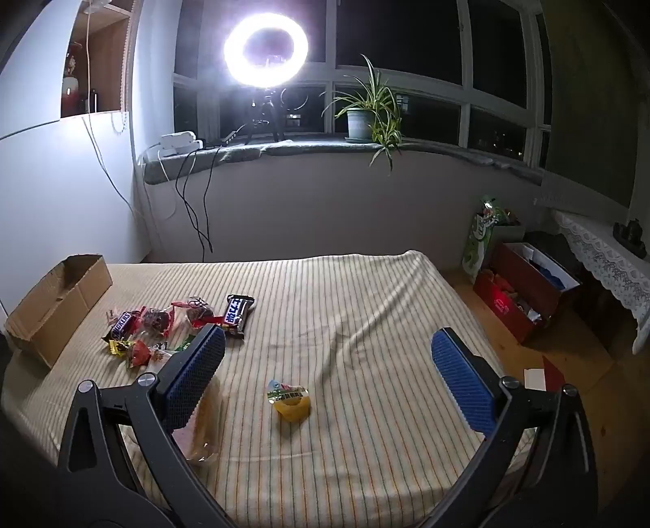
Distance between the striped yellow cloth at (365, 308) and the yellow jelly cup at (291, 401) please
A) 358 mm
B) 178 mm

B

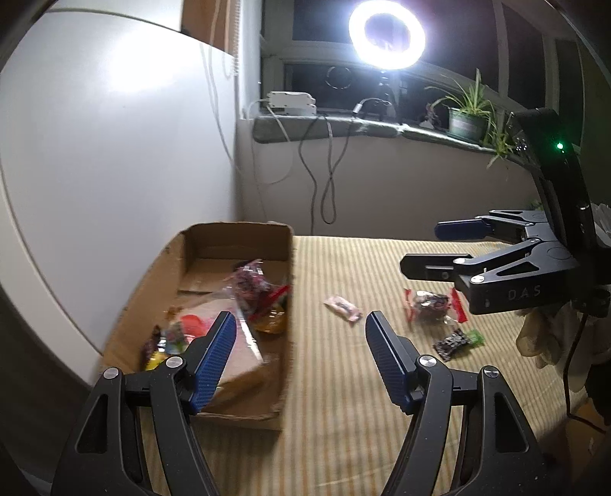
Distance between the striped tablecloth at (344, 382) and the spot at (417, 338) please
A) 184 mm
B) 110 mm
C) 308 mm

B

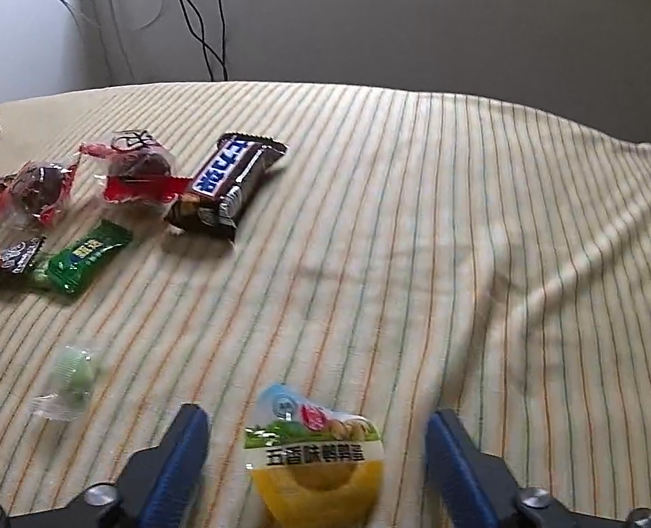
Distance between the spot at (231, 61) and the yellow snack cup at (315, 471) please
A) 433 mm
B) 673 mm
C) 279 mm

B

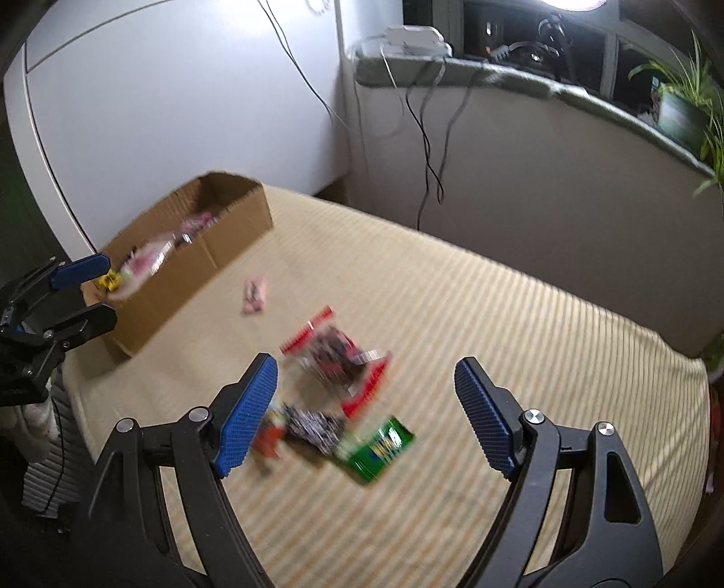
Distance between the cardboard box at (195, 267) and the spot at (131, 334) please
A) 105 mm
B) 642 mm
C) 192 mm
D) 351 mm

A

